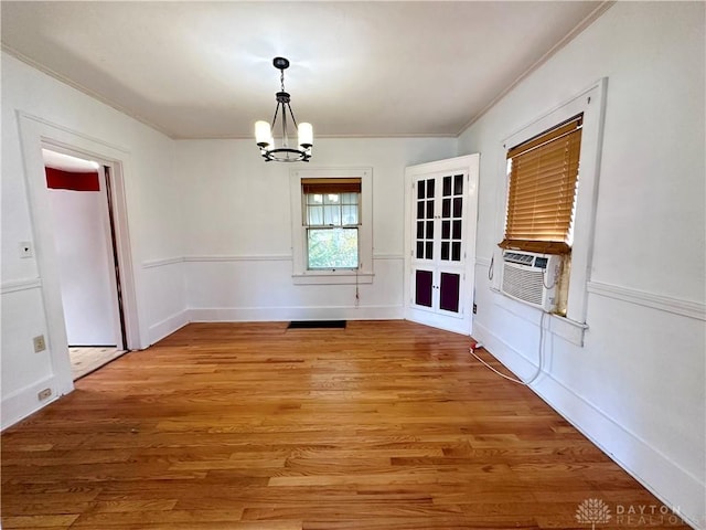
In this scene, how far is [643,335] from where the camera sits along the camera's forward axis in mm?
1456

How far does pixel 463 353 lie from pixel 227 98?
11.7ft

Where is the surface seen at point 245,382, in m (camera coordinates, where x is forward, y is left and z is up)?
(2.45, 0.96, -1.04)

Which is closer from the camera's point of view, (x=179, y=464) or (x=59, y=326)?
(x=179, y=464)

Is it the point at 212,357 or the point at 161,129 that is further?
the point at 161,129

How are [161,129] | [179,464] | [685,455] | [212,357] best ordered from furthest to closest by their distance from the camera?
[161,129] → [212,357] → [179,464] → [685,455]

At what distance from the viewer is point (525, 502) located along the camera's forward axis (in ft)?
4.40

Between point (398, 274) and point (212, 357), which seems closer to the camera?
point (212, 357)

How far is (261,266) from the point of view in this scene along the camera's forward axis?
13.3 feet

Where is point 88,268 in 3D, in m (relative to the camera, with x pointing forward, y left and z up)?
(3.08, 2.95, -0.04)

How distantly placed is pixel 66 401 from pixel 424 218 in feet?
13.2

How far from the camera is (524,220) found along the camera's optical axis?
240cm

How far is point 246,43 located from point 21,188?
1927mm

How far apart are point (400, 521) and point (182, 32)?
3.05 m

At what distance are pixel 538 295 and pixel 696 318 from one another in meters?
0.91

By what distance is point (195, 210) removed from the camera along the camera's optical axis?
12.9 feet

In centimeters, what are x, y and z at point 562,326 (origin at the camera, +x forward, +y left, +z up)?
(199, -151, -44)

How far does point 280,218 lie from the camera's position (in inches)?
156

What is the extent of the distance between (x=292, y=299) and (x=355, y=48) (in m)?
3.12

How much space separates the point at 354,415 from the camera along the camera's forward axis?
6.48 feet

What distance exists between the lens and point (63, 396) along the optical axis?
224 centimetres

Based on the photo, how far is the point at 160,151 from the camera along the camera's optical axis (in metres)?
3.57

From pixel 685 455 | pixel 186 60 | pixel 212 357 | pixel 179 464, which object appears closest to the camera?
pixel 685 455
